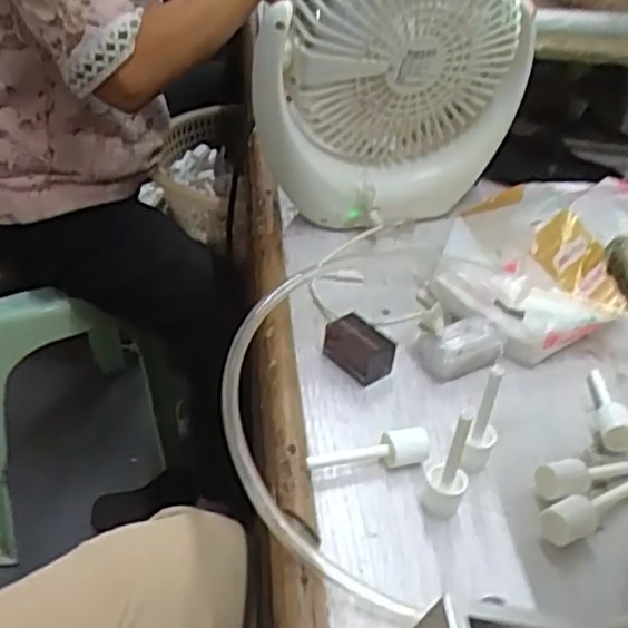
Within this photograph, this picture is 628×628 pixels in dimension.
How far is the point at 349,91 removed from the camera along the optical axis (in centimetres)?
51.9

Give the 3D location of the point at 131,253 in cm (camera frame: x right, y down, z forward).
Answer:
(-21.7, -7.2, 89.0)

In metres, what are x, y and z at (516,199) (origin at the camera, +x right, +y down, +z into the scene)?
(0.133, -0.075, 0.502)

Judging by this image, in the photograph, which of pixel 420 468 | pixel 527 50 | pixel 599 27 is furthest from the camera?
pixel 599 27

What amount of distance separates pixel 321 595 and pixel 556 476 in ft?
0.45

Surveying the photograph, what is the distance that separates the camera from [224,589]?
393 mm

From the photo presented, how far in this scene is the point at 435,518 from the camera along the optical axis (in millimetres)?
376

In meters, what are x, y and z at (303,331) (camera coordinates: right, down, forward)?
(-0.007, 0.011, 0.477)

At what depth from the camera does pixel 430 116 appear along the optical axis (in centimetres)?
56.9

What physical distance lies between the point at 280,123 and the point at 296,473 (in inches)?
11.66

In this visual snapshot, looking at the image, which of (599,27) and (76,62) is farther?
(76,62)

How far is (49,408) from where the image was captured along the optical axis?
1.33 meters

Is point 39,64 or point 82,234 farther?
point 82,234

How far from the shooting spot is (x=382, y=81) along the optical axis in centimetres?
51.7

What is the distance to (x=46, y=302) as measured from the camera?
3.047 ft

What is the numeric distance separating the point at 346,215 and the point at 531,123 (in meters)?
0.25

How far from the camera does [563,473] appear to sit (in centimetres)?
38.4

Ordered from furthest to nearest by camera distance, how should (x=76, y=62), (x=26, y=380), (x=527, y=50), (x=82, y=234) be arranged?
(x=26, y=380)
(x=82, y=234)
(x=76, y=62)
(x=527, y=50)

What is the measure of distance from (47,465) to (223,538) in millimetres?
1051

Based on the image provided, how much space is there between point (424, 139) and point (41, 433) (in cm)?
100.6

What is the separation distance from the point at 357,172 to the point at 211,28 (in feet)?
0.79

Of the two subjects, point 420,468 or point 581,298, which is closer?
point 420,468

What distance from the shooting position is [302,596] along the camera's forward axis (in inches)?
12.81
